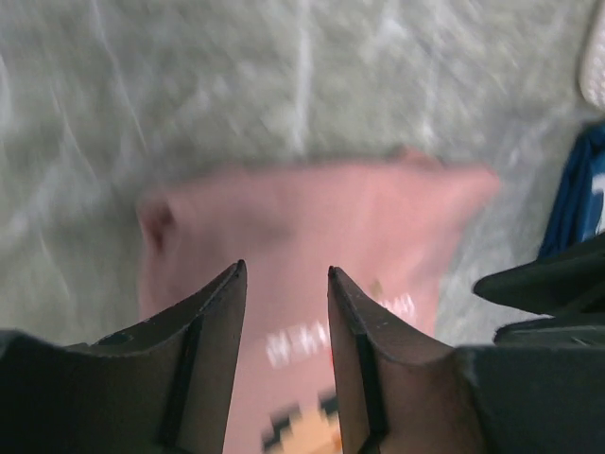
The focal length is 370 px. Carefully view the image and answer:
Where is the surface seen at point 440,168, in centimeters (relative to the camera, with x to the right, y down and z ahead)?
(10.3, -4.5, 27.3)

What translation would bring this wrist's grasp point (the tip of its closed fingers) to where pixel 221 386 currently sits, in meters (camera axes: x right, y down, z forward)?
(-0.017, 0.028, -0.042)

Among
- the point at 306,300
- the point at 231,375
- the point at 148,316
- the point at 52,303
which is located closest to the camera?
the point at 231,375

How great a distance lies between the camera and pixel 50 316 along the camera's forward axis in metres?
0.153

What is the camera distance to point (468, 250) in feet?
1.198

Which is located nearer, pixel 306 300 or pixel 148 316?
pixel 148 316

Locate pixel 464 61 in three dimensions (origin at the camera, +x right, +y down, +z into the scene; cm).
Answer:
(11.6, -11.8, 26.0)

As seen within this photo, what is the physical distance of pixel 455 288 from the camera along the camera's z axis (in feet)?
1.238

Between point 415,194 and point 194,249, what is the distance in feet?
0.472

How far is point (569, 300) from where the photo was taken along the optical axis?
21.7 centimetres

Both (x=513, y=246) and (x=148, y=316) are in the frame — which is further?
(x=513, y=246)

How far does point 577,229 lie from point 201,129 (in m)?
0.498

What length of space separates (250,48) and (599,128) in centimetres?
48.0

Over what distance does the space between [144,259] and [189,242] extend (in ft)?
0.071

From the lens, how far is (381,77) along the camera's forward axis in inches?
8.56

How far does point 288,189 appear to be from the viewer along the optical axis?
0.629 feet

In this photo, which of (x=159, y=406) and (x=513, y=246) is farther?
(x=513, y=246)

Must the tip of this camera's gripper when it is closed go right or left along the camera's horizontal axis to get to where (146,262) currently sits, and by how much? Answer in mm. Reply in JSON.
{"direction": "left", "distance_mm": 65}

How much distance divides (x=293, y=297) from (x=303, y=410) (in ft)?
0.241

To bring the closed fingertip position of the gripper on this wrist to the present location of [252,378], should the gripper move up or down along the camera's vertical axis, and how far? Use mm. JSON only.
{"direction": "down", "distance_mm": 61}

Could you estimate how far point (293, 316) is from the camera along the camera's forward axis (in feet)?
0.666

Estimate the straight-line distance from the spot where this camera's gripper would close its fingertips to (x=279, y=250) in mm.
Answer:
40

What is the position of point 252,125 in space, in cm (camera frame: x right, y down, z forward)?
(-2.3, -5.0, 17.9)

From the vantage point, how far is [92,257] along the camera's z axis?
0.155m

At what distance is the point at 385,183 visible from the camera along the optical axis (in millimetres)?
224

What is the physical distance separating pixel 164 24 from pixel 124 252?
0.311ft

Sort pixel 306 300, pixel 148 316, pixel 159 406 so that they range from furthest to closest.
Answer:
pixel 306 300, pixel 148 316, pixel 159 406
